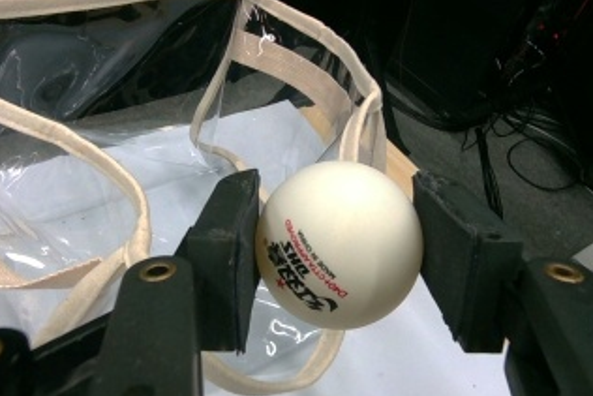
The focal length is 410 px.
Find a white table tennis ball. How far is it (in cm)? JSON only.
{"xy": [338, 241], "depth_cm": 8.3}
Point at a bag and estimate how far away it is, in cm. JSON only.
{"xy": [98, 98], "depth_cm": 29.5}
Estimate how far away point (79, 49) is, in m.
0.26
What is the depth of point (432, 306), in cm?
35.3
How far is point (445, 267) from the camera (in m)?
0.08
